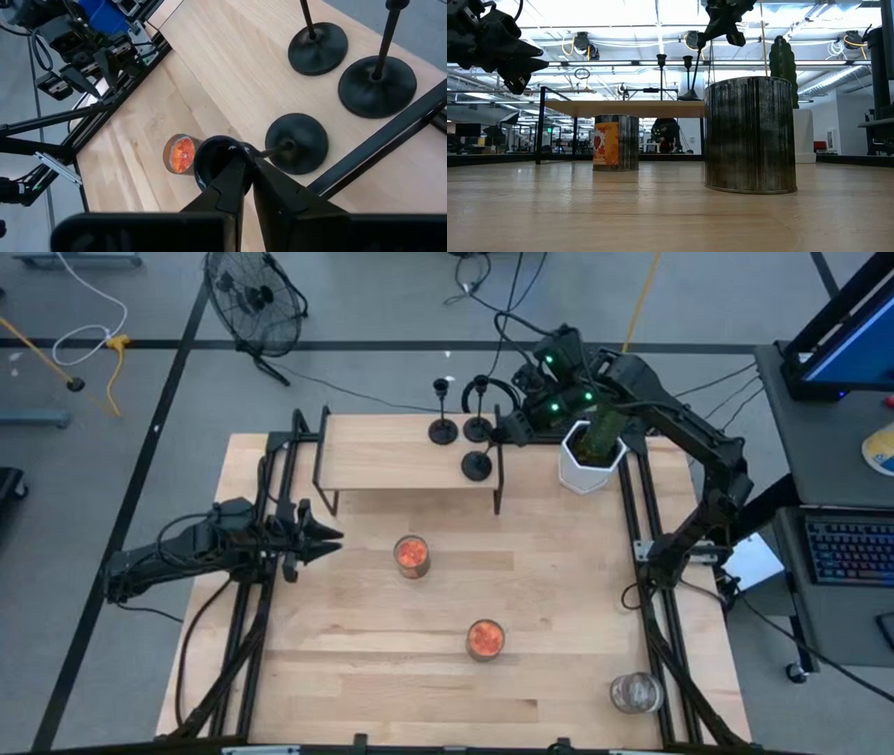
<question>Could you estimate how far the spot at (x=145, y=62) is from the camera in m? Answer in JSON.</question>
<answer>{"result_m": 0.644}</answer>
<question>Could you estimate how far the spot at (x=212, y=202) is from the camera in m? Answer in JSON.</question>
<answer>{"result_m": 0.063}</answer>
<question>Could you estimate how far the spot at (x=316, y=73) is from the camera in m? Answer in JSON.</question>
<answer>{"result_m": 0.266}</answer>
<question>Could you estimate how far the spot at (x=186, y=72) is from the camera in m? Answer in JSON.</question>
<answer>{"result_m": 0.586}</answer>
